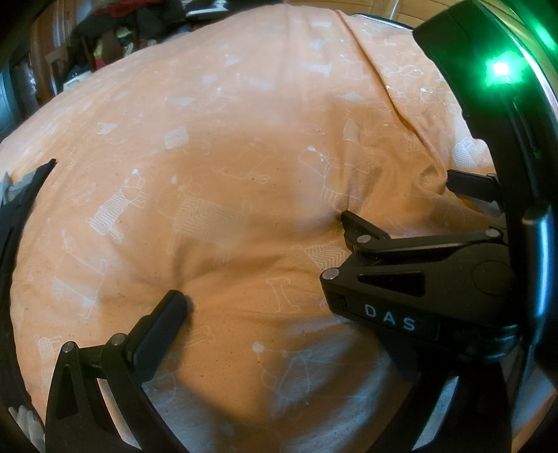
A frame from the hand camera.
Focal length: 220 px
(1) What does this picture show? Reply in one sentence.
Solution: A black robotic gripper with a glowing green light is held over a rumpled orange patterned cloth, with dark fabric at the left edge.
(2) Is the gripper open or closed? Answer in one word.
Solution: Open
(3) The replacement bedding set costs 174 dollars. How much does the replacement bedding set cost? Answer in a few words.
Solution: 174 dollars
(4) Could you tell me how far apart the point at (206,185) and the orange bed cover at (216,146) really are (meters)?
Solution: 0.04
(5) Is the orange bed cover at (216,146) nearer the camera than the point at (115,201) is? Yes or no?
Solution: No.
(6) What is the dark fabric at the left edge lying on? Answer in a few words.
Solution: The orange patterned cloth
